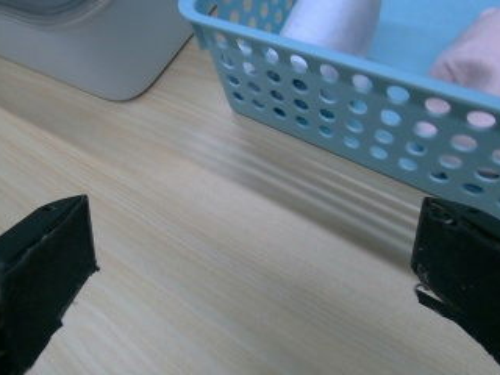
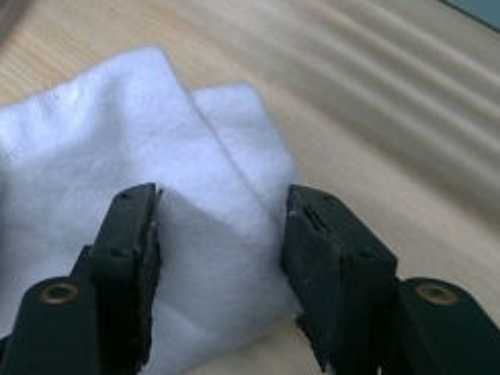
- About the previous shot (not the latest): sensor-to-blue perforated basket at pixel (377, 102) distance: 15.1cm
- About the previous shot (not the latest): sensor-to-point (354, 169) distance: 20.7cm
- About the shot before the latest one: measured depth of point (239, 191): 21.2cm
